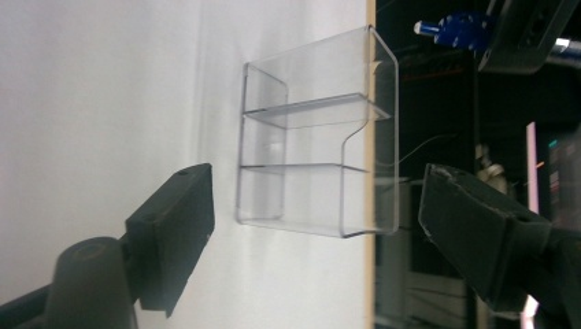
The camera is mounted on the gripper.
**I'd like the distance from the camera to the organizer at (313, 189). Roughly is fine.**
18 cm

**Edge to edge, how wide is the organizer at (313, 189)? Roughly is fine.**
12 cm

